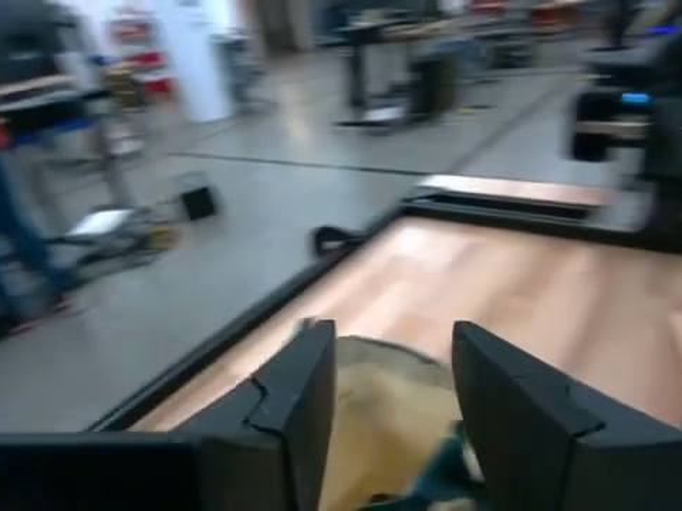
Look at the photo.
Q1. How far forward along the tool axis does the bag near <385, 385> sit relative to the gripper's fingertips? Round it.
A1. Around 0.13 m forward.

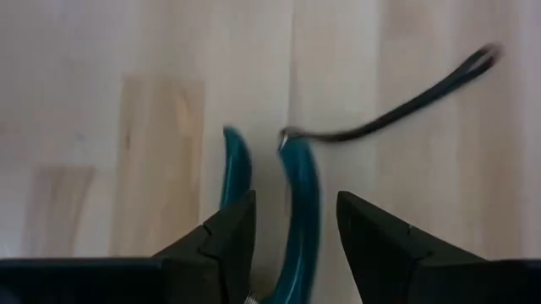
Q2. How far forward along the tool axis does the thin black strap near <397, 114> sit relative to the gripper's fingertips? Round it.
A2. Around 0.04 m forward.

